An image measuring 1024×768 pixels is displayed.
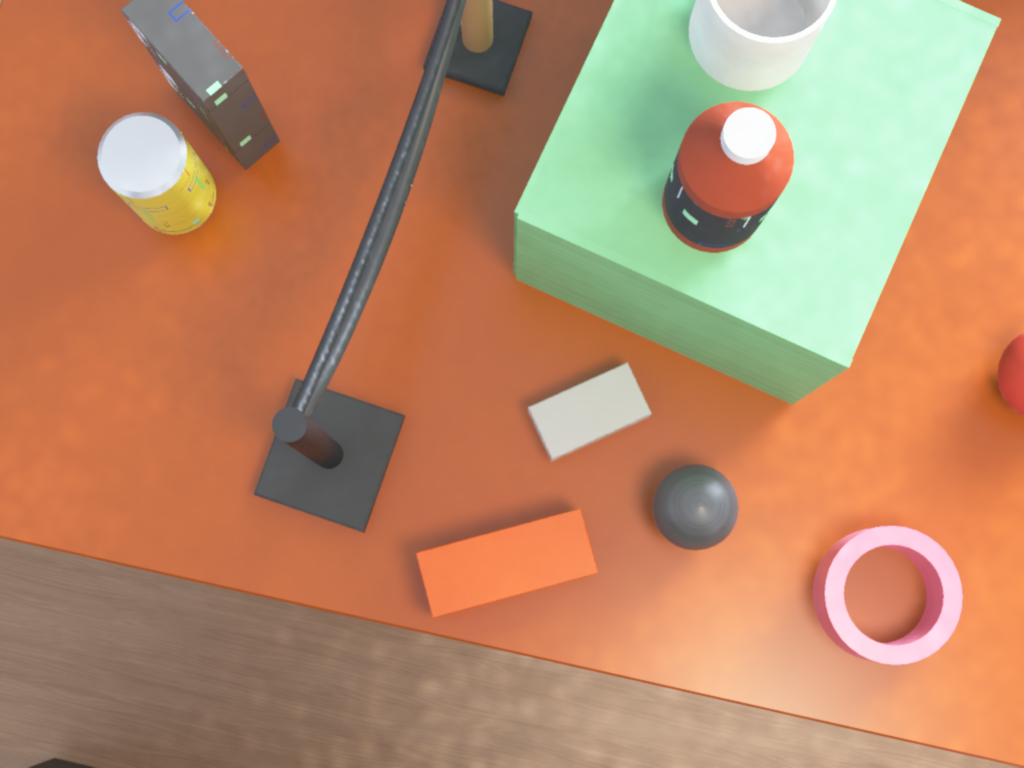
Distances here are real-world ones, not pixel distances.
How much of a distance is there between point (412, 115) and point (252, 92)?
0.452 ft

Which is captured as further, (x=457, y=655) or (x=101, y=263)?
(x=457, y=655)

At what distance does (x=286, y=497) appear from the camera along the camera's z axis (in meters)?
1.195

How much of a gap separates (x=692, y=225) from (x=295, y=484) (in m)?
0.402

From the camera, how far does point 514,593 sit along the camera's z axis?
1.154 metres

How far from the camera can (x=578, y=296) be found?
1.189 meters

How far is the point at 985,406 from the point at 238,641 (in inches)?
43.78

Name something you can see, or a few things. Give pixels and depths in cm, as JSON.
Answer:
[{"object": "bottle", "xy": [727, 176], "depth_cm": 90.1}]

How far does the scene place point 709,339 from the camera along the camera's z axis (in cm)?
112.7

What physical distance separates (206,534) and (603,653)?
32.7cm

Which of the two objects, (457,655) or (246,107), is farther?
(457,655)

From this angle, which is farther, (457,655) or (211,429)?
(457,655)

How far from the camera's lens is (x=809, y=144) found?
1.039 meters

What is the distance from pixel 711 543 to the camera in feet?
3.801

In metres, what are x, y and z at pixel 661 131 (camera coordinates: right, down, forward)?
(0.102, -0.173, 1.040)

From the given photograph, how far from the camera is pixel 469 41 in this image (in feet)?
4.014

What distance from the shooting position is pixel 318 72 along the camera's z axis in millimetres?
1257

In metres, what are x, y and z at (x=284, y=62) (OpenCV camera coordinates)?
(-0.188, -0.266, 1.258)
